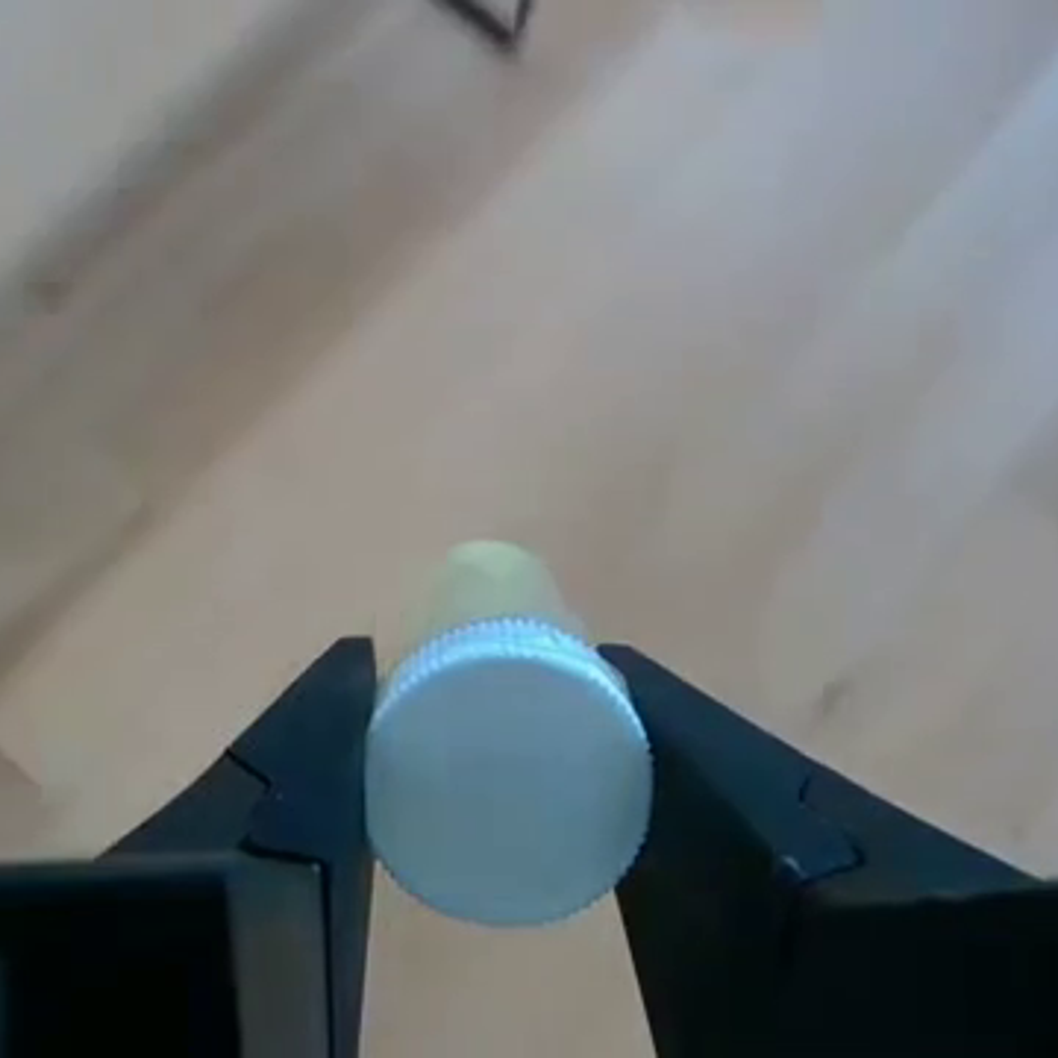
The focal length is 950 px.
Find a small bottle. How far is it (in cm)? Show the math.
Location: (506, 745)
Edge pixels: (368, 733), (642, 733)
Size in the image = 642 − 368 = 274 px
Actual size ≈ 2.4 cm
Depth = focal length × actual size / size in the image = 950 × 2.4 / 274 = 8.3 cm
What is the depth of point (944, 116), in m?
0.42
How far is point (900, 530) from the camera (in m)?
0.39
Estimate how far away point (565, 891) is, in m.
0.09
